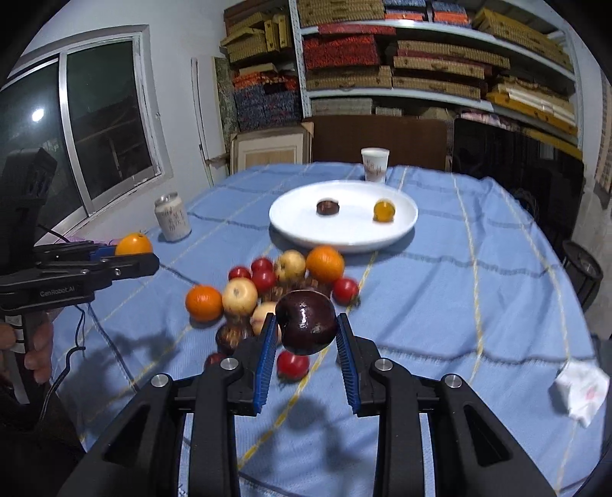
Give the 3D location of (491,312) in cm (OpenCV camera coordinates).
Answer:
(22.0, 6.2, 21.3)

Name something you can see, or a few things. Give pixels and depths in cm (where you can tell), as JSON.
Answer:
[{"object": "light blue cloth", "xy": [459, 275], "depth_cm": 27.3}, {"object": "crumpled white tissue", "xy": [581, 390]}]

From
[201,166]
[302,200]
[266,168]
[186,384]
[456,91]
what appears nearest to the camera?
[186,384]

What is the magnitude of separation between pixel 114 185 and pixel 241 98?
44.52 inches

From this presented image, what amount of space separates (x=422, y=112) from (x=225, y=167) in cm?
147.0

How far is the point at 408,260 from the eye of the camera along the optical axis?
315 mm

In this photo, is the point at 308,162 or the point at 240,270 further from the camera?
the point at 308,162

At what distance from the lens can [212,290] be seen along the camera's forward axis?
0.258 meters

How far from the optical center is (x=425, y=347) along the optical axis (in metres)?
0.202

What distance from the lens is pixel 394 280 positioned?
0.287m

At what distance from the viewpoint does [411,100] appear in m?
1.081

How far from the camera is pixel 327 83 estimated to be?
114.1 centimetres

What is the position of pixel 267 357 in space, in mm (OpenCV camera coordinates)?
(-15, 37, 85)

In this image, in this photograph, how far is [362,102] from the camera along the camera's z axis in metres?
1.178

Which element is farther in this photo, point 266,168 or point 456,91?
point 456,91

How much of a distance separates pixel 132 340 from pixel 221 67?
191.2 cm

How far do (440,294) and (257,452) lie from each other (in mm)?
258

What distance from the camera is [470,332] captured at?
0.661 ft
